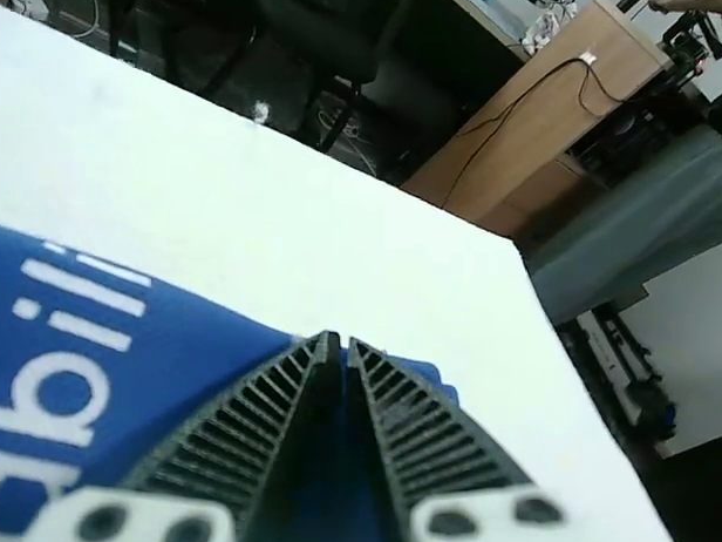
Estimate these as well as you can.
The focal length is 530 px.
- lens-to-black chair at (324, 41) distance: 1.32 metres.
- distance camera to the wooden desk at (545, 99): 1.46 metres.
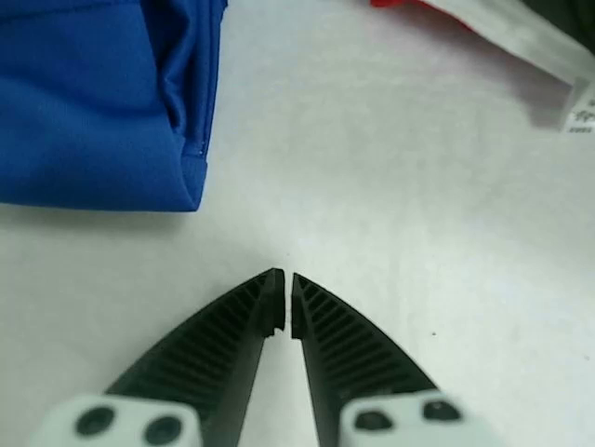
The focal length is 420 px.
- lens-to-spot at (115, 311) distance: 0.13 metres.
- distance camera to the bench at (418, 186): 0.14 metres.
